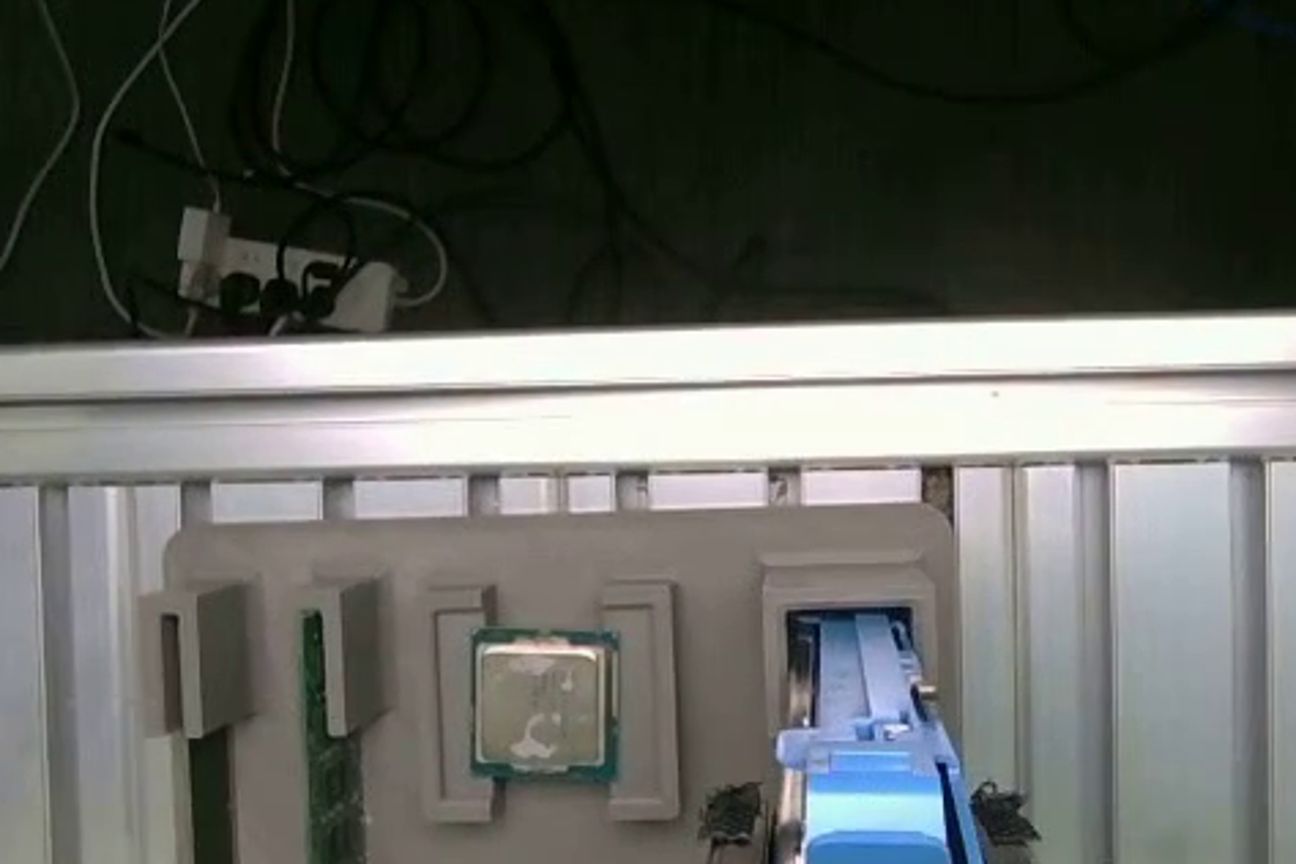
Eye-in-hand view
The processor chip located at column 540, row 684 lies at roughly 10.5 inches from the camera.
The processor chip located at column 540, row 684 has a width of 1.4 inches.
